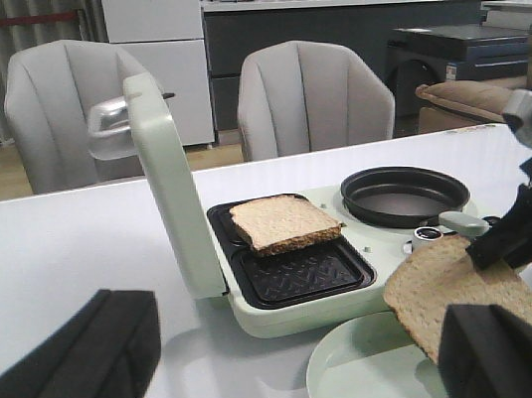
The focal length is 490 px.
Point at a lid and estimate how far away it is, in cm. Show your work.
Position in the image: (156, 139)
Opposite edges: (153, 193), (192, 180)
Size in pixels = √((192 − 153)² + (193 − 180)²) = 41 px
Real size ≈ 3.1 cm
Depth = focal length × real size / size in pixels = 490 × 3.1 / 41 = 37.0 cm
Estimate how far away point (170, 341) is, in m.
0.498
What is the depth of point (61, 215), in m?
0.776
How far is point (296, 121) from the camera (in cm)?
147.7
